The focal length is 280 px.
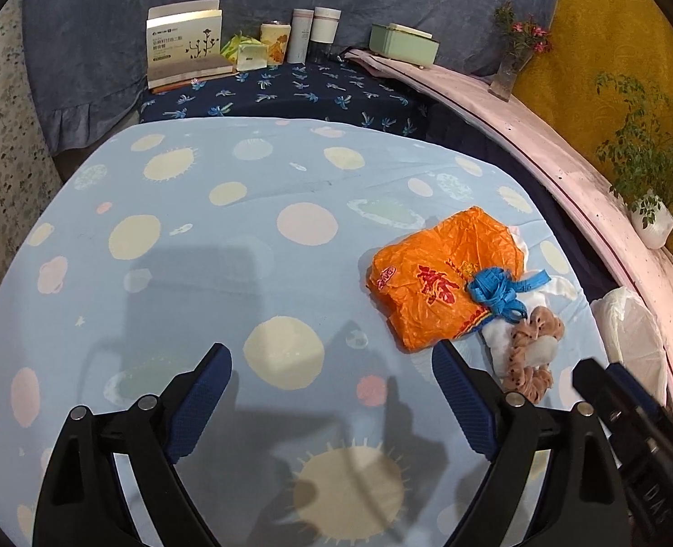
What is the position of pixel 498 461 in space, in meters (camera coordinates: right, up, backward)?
(0.039, -0.046, -0.048)

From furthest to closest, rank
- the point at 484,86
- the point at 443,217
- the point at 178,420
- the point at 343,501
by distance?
the point at 484,86 > the point at 443,217 > the point at 343,501 > the point at 178,420

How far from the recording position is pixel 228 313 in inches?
6.51

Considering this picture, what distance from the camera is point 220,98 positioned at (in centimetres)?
42.4

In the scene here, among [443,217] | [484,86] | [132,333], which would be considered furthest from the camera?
[484,86]

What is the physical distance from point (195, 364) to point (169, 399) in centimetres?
7.8

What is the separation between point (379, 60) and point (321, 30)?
0.205m

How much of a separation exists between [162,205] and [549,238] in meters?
0.454

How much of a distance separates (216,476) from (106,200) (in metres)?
0.265

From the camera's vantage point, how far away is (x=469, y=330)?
17.3 centimetres

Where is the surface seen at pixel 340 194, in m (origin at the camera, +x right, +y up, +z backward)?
(0.004, 0.072, -0.250)

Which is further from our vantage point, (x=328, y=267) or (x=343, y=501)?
(x=328, y=267)

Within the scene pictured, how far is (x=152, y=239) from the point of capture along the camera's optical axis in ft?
0.611

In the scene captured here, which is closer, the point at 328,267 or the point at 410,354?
the point at 410,354

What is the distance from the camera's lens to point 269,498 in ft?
0.354

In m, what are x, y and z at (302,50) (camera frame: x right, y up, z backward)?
(-0.099, 0.671, -0.636)

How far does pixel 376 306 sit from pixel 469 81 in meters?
1.085

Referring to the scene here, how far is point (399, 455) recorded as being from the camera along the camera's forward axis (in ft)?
0.436

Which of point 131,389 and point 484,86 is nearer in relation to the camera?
point 131,389

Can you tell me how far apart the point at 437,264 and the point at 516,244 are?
0.080 m

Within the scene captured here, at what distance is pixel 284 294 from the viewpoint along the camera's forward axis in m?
0.181

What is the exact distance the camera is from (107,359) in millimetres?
127

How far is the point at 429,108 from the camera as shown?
64.4 cm
